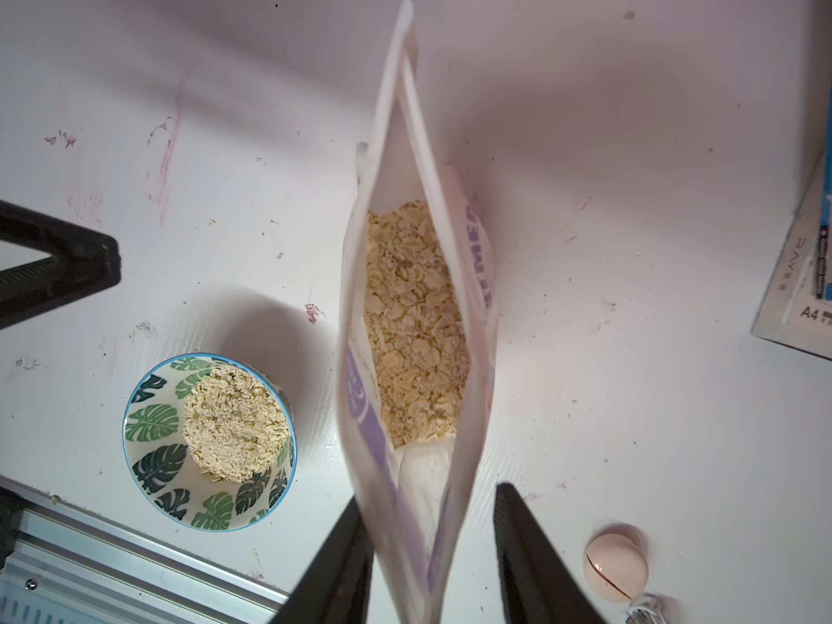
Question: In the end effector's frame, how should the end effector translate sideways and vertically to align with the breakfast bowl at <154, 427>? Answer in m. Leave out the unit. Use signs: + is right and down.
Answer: (-0.205, 0.101)

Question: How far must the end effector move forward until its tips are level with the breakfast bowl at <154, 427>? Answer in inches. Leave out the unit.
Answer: 5.1

